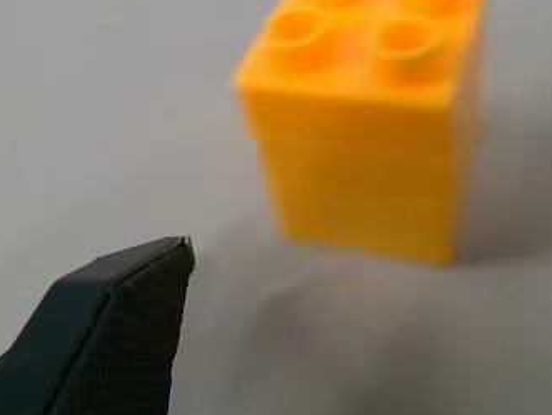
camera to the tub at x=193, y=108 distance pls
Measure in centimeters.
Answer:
not in view
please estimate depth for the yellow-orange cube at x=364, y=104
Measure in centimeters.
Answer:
~8.7 cm
